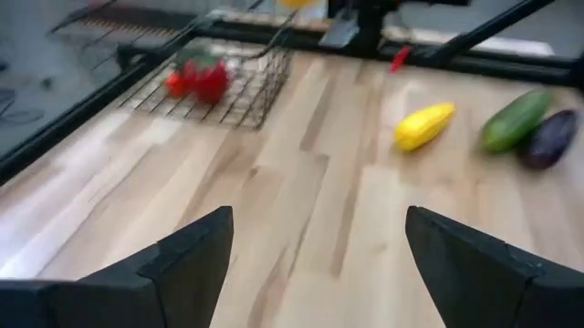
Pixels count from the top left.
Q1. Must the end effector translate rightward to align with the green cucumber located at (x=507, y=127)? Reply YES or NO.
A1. YES

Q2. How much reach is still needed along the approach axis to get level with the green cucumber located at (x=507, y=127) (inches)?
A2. 10.6 in

